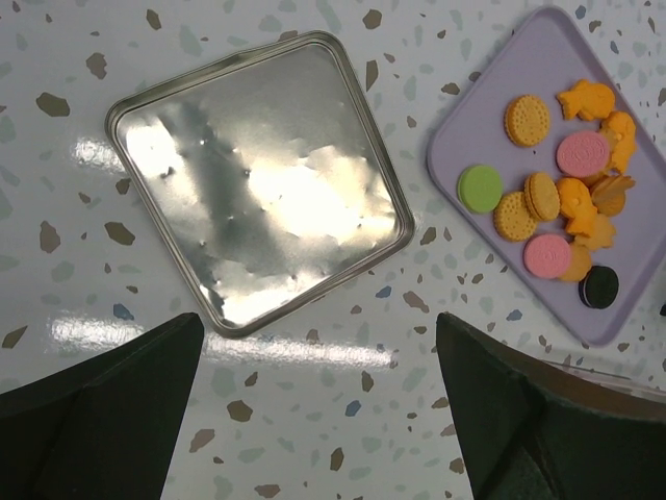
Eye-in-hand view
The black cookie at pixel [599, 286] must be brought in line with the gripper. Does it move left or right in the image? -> Left
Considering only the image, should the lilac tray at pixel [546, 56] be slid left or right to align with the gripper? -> Left
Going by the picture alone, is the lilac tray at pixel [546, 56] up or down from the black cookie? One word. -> Up
